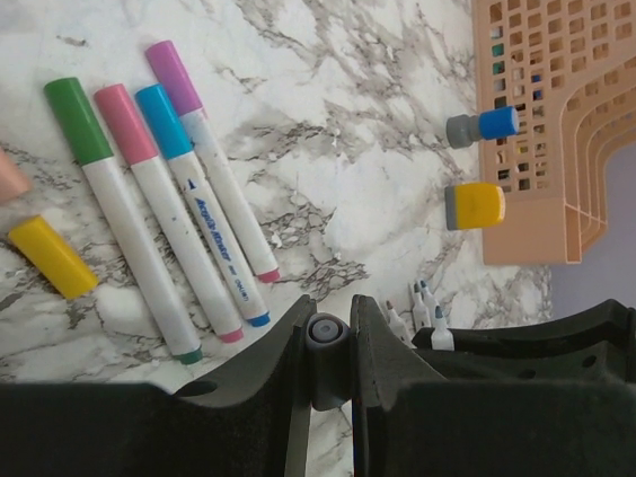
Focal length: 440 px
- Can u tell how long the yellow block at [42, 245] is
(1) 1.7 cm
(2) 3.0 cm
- (2)
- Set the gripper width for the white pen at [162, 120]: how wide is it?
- 1.3 cm
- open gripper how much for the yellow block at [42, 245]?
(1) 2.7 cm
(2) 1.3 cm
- (2)
